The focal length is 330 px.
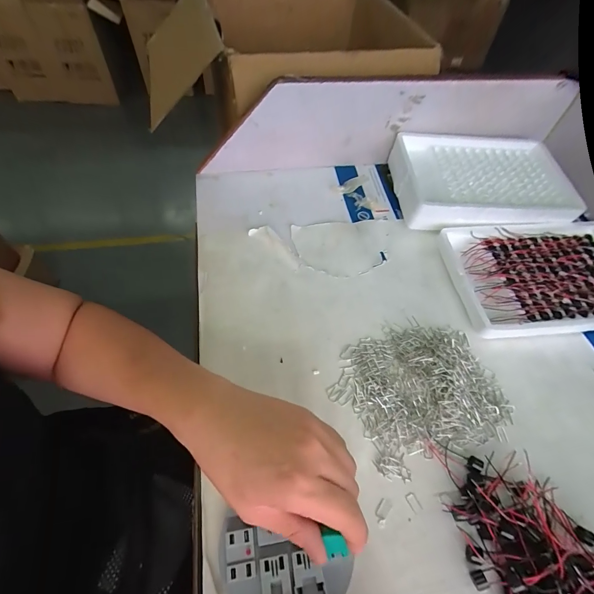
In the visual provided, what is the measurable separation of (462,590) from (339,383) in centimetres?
18.3

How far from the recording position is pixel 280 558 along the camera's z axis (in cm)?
24.4

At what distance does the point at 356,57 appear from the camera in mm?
512

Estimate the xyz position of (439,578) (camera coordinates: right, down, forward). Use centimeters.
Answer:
(11.3, 22.2, 26.1)

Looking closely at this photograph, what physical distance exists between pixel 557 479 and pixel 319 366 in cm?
24.0

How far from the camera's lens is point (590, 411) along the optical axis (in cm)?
34.5

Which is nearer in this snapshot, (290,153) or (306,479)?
(306,479)

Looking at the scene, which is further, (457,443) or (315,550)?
(457,443)

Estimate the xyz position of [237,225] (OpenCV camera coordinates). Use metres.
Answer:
(-0.083, -0.099, 0.455)

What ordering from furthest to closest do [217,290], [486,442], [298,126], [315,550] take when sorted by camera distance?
[298,126]
[217,290]
[486,442]
[315,550]

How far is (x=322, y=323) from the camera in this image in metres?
0.384

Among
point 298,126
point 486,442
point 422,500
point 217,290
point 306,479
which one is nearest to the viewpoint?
point 306,479

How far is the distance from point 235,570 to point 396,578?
0.127m

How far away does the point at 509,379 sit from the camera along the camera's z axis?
0.359 meters

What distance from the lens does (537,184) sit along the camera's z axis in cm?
49.1

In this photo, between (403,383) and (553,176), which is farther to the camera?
(553,176)

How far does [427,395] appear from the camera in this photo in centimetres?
33.6

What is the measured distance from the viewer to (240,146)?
1.563ft

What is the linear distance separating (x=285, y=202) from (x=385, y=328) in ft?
0.770

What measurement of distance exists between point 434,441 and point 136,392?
27.3 cm

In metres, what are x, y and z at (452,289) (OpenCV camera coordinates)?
(0.195, -0.009, 0.414)

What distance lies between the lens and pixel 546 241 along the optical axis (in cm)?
44.9

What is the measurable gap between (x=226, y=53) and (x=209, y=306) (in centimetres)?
36.1
